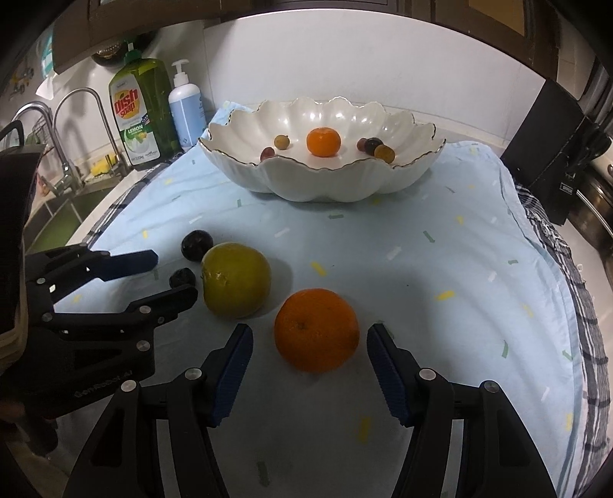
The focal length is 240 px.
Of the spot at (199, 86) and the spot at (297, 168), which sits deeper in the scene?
The spot at (199, 86)
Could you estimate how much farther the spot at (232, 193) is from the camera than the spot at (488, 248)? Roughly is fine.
60 mm
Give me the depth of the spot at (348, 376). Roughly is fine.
124 mm
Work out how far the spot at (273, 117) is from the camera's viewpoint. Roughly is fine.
322 mm
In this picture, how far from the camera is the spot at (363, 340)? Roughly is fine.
138 mm
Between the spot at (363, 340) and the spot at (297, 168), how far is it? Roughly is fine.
124 mm
